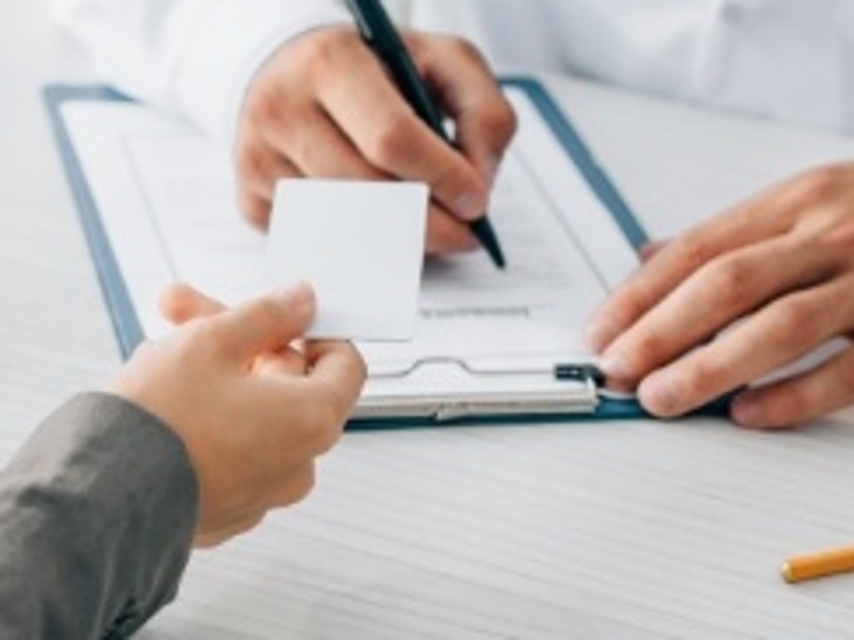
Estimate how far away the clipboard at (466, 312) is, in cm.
120.3
